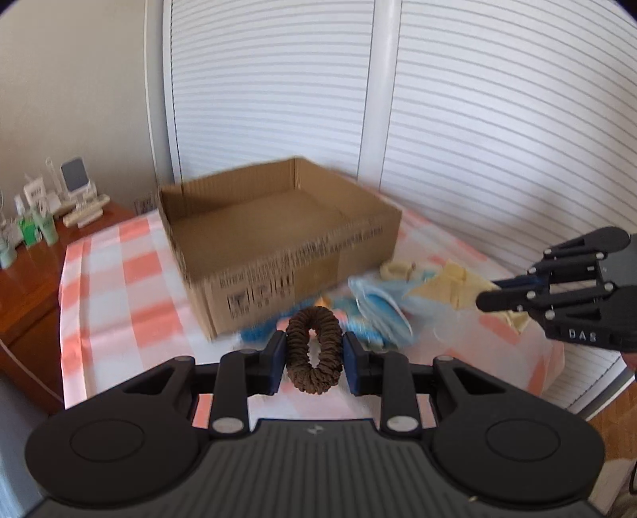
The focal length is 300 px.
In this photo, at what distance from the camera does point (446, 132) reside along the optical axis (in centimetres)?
45.3

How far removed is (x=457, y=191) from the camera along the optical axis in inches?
19.73

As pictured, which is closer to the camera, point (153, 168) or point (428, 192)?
point (428, 192)

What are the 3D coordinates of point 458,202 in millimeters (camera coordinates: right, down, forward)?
(272, -123, 511)

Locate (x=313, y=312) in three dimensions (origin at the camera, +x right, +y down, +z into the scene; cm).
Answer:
(-0.1, 2.4, 15.6)

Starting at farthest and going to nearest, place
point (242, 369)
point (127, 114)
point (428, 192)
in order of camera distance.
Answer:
point (127, 114)
point (428, 192)
point (242, 369)

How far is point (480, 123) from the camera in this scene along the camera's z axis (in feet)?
1.34

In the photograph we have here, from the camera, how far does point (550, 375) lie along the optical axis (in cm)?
26.5

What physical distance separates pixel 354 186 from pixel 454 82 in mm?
273

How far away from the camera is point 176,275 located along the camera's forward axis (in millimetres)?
349

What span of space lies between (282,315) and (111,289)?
0.756 ft

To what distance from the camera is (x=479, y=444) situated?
0.05 metres

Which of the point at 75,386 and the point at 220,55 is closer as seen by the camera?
the point at 75,386

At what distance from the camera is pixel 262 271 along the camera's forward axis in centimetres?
25.9

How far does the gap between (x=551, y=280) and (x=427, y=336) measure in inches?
5.71

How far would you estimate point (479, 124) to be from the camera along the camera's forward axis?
16.16 inches

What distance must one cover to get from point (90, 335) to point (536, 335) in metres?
0.52

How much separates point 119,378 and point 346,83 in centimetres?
62.6

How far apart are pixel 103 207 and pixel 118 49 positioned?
0.54 metres

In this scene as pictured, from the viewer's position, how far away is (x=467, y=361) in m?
0.26

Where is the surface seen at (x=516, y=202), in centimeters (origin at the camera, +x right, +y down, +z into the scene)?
(36.6, -11.8, 44.4)

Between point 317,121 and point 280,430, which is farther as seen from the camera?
point 317,121

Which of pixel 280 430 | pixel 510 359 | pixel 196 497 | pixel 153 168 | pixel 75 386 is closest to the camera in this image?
pixel 196 497
